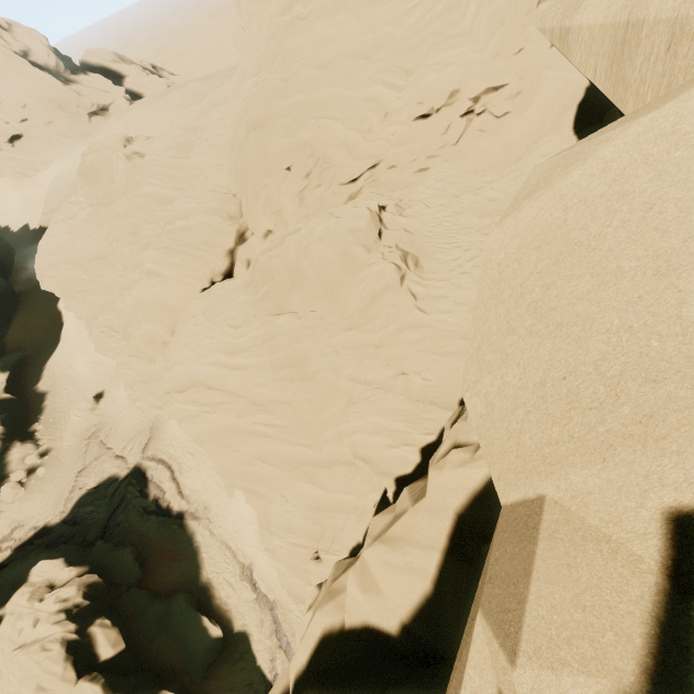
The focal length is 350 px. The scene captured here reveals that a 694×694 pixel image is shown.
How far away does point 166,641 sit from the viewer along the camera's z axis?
20.6 m

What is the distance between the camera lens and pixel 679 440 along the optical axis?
890mm

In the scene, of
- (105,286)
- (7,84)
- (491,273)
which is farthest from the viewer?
(7,84)

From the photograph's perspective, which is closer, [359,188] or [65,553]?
[359,188]

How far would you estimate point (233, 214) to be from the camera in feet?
78.8

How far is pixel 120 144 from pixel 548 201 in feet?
127

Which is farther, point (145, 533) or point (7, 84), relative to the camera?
point (7, 84)

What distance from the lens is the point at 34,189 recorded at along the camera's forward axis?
65157 mm

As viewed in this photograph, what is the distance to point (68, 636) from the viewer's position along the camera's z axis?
18.2 m

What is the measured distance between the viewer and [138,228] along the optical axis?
26815 millimetres

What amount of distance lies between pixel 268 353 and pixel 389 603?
1351 cm

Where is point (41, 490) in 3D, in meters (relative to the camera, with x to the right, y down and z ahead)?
(-27.01, 12.65, 31.07)

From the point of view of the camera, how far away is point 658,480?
947 mm

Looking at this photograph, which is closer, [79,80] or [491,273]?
[491,273]

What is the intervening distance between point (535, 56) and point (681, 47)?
18.4 m

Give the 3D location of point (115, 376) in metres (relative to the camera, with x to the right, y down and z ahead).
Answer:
(-24.71, 3.11, 37.57)

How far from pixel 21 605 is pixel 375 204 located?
28625mm

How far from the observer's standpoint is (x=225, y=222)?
917 inches

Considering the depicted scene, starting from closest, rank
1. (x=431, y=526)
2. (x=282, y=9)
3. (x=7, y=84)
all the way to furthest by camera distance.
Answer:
(x=431, y=526), (x=282, y=9), (x=7, y=84)

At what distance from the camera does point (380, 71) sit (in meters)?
17.8

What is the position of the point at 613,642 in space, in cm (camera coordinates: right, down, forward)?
(73, 81, 97)

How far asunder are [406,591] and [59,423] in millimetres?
42884

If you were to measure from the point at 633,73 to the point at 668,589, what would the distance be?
216 cm
